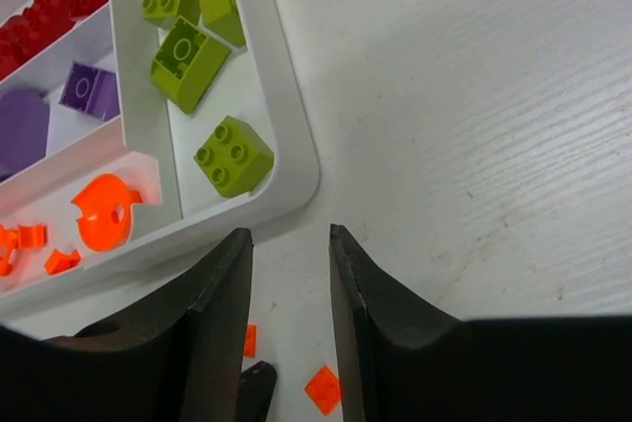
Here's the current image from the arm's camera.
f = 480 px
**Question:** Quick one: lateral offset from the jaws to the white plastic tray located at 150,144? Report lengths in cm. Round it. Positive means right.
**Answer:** -9

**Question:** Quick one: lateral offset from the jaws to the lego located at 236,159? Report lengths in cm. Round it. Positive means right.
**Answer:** -3

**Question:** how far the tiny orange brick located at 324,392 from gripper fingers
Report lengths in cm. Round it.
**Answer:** 11

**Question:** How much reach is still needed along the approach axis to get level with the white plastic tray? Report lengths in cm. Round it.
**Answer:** 11

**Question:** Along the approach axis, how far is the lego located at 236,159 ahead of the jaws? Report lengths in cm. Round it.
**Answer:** 8

